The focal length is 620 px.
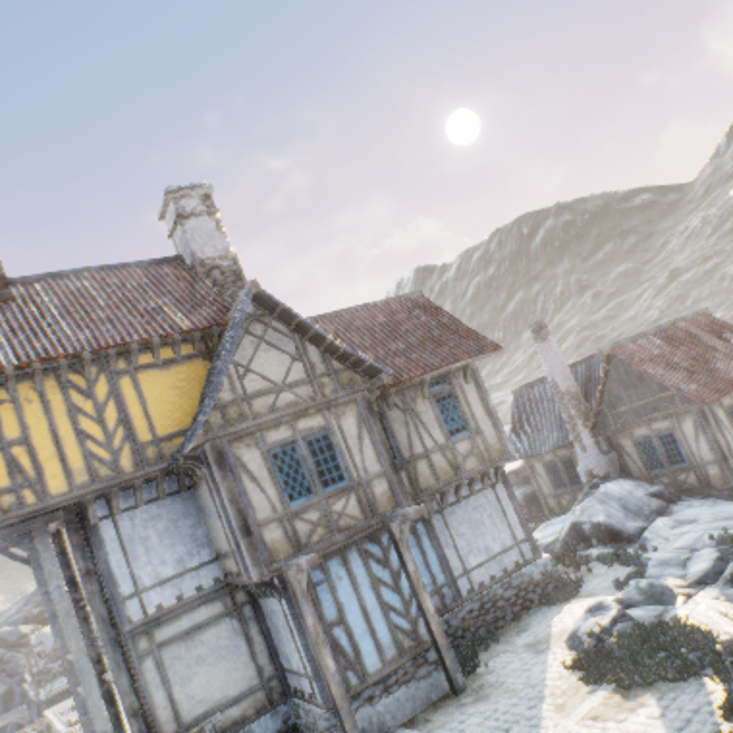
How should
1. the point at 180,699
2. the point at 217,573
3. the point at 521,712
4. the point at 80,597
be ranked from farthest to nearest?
the point at 80,597 > the point at 217,573 > the point at 180,699 > the point at 521,712

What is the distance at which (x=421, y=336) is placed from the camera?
1855 cm

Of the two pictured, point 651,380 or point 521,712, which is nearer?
point 521,712

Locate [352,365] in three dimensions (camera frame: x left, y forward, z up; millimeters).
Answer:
(363, 14979, -16)

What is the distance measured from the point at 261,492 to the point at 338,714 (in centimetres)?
464

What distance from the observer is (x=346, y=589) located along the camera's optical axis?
13.4 m

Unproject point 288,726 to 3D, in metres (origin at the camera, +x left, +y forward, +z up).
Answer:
(1.78, 13.73, -8.17)

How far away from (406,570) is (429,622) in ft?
3.94

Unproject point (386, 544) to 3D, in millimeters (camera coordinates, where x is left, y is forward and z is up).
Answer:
(-456, 14115, -4146)

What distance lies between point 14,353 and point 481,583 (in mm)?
12759

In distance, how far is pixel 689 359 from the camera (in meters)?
23.1

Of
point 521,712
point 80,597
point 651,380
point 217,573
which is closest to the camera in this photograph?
point 521,712

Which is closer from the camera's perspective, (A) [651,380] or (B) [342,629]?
(B) [342,629]

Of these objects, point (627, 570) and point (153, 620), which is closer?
point (153, 620)

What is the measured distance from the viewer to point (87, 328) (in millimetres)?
14393

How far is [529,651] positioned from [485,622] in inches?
84.8

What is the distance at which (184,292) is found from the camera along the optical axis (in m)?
16.6

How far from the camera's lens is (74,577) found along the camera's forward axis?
15.3 m

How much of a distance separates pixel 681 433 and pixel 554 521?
20.0 feet

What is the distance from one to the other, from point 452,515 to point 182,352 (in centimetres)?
842

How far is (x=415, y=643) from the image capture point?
44.8 ft

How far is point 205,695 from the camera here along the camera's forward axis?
1328 cm

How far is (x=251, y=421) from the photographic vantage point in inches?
528
